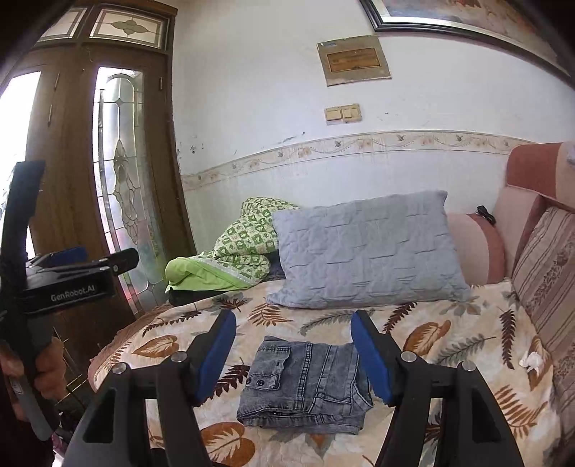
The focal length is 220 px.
**Question:** Find which of the pants and the surface at (414, 176) lies farther from the camera. Not visible? Then just say "skip".
**Answer:** The surface at (414, 176).

**Question:** Does the surface at (261, 337) or the surface at (169, 206) sit farther from the camera?
**Answer:** The surface at (169, 206).

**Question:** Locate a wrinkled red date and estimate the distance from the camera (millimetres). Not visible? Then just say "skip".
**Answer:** skip

**Question:** At which pixel can you see the bed, and how far away, in millimetres? Not visible? Then just say "skip".
**Answer:** (449, 345), 407 mm

